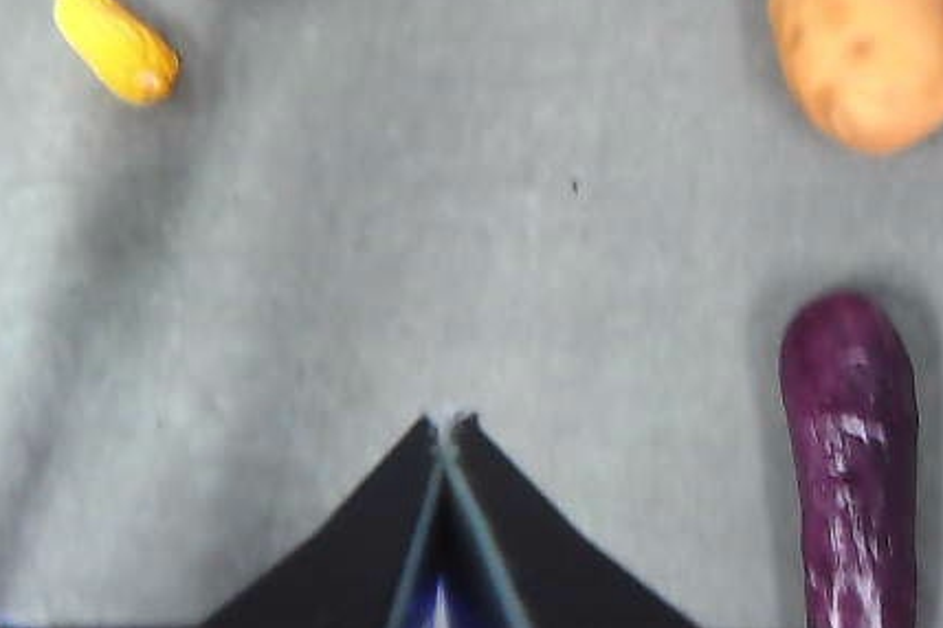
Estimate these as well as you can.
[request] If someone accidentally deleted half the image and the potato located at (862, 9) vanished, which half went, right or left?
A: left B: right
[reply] B
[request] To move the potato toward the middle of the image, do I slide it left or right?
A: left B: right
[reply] A
